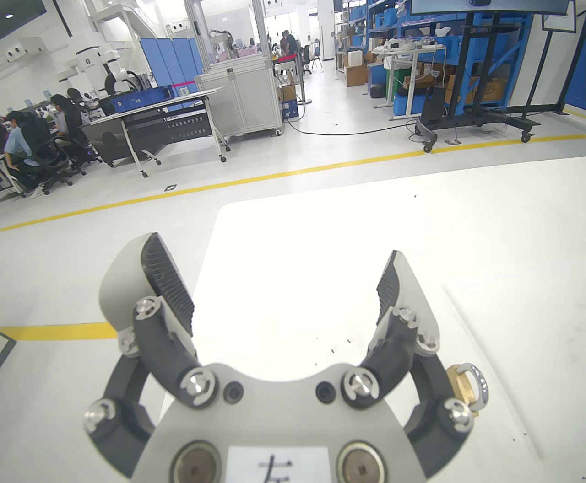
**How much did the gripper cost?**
Can't tell from the photo.

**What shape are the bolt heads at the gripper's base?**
They are round.

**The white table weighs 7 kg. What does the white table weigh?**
7 kg.

**Tell me if the surface at 170,88 is farther away than the padlock at 467,389.**
yes

**Tell me the distance from the viewpoint to the surface at 474,374. Answer in cm. Digits only.**
17.2

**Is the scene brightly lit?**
Yes, the room is bright, and the white surface looks almost washed out.

